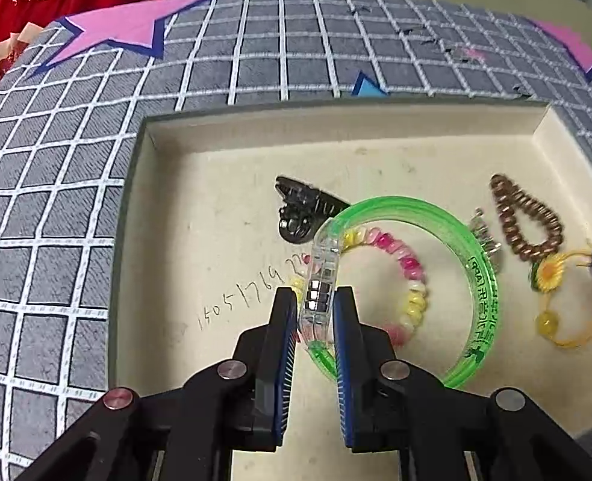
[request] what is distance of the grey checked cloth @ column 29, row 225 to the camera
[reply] Approximately 19.5 cm
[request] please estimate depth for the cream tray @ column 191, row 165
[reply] Approximately 21.8 cm
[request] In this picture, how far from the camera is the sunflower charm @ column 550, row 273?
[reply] Approximately 17.1 cm
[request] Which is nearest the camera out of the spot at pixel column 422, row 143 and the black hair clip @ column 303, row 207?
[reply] The black hair clip @ column 303, row 207
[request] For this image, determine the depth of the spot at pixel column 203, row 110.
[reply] Approximately 20.3 cm
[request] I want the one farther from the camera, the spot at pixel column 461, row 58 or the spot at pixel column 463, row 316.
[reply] The spot at pixel column 461, row 58
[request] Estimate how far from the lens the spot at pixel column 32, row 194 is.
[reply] Approximately 20.7 cm
